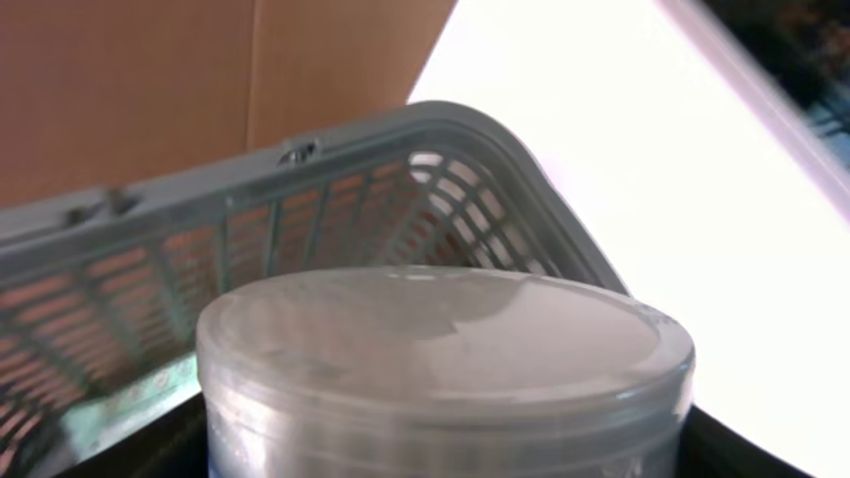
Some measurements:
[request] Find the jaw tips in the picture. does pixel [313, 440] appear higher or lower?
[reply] Lower.
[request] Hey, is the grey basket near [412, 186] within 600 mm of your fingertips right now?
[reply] Yes.
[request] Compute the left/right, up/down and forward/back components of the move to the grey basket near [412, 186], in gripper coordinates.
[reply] Left: 14 mm, down: 53 mm, forward: 288 mm.
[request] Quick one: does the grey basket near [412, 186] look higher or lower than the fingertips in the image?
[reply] Higher.
